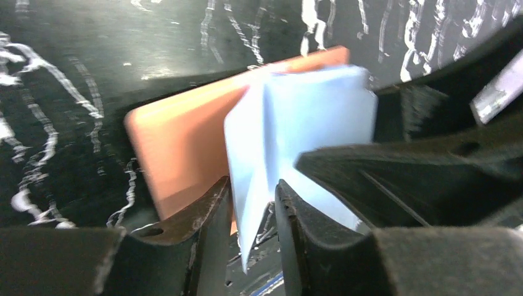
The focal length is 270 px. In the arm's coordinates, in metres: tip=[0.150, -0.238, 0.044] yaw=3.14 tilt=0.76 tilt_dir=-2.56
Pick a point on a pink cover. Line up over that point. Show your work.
Pink cover: at (178, 142)
Going straight down, the gripper lands at: (249, 179)
Gap right in the picture ≈ -0.031 m
Gap up in the picture ≈ 0.027 m
Picture right, in the arm's axes = (cos(yaw), sin(yaw)) = (cos(3.14), sin(3.14)) = (-1.000, 0.002)
Picture up, in the arm's axes = (-sin(yaw), cos(yaw)) = (-0.002, -1.000)
Move = gap right × picture right + gap up × picture up = -0.031 × (-1.000, 0.002) + 0.027 × (-0.002, -1.000) = (0.031, -0.027) m
Goal = tip + move = (0.150, -0.238) + (0.031, -0.027) = (0.181, -0.265) m
Length of the move = √(0.031² + (-0.027)²) = 0.041 m
Lined up already (within 0.02 m)? 0.041 ≥ 0.02, so no
